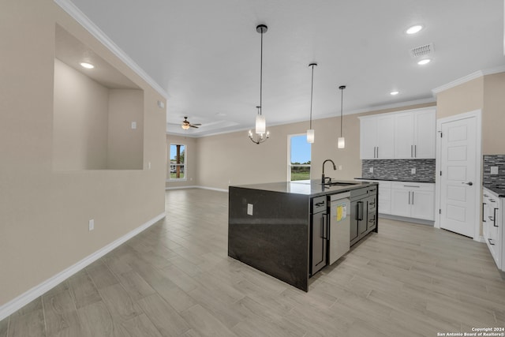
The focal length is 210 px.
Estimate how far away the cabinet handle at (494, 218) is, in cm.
242.4
